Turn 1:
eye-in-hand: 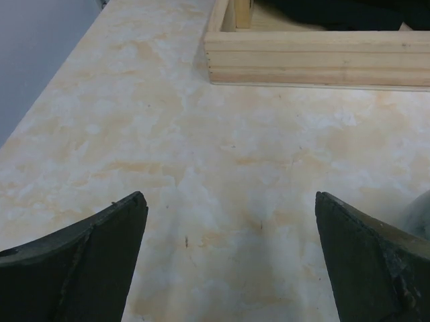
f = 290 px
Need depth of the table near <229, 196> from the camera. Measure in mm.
231
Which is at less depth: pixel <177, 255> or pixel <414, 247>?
pixel <414, 247>
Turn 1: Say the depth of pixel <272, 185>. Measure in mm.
230
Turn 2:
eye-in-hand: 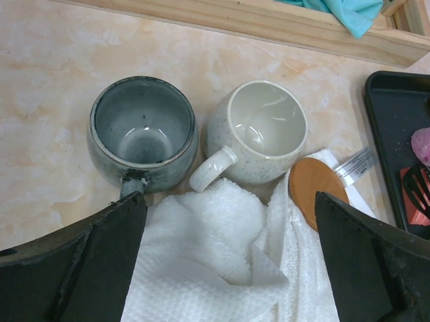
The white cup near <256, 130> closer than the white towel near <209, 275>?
nope
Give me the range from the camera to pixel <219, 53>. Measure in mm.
372
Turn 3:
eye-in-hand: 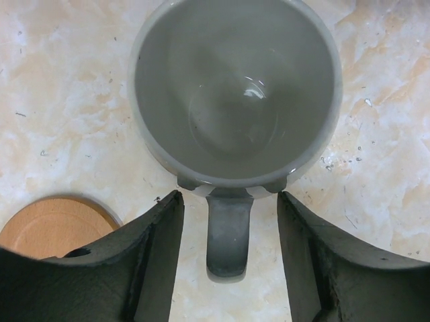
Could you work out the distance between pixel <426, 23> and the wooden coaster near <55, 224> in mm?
288
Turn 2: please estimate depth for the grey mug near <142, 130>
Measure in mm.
309
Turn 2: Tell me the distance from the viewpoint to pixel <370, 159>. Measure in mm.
369
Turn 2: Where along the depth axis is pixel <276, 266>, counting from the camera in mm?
221
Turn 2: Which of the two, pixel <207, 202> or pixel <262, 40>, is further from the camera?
pixel <262, 40>
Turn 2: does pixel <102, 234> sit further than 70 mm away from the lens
yep
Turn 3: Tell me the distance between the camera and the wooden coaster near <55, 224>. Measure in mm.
201
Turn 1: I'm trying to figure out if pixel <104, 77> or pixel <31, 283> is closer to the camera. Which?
pixel <31, 283>
